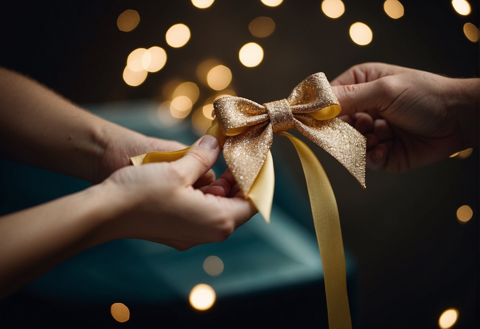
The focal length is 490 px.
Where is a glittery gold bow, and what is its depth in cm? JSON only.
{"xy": [285, 117], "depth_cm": 38.7}
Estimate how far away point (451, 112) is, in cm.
47.2
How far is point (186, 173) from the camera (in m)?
0.361
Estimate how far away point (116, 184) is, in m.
0.351
